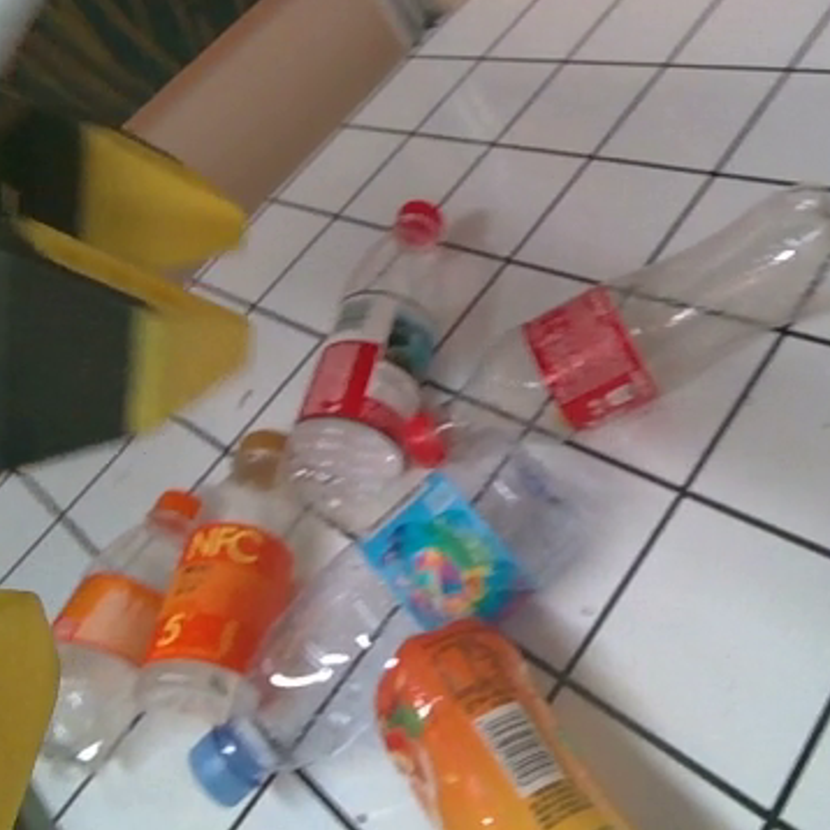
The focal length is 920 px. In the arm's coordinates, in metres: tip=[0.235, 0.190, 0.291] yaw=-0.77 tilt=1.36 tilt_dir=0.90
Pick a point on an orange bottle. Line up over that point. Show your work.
Orange bottle: at (471, 738)
Spot straight below the gripper: below the picture
Error right in the picture ≈ -0.111 m
Error up in the picture ≈ 0.099 m
Picture right, in the arm's axes = (cos(yaw), sin(yaw)) = (cos(-0.77), sin(-0.77)) = (0.718, -0.696)
Picture up, in the arm's axes = (-sin(yaw), cos(yaw)) = (0.696, 0.718)
Move = error right · picture right + error up · picture up = -0.111 · (0.718, -0.696) + 0.099 · (0.696, 0.718) = (-0.011, 0.148) m
New position = tip + move = (0.235, 0.190) + (-0.011, 0.148) = (0.224, 0.338) m
Length of the move = √((-0.011)² + 0.148²) = 0.148 m
Lined up to begin with (within 0.02 m)? 0.148 ≥ 0.02, so no
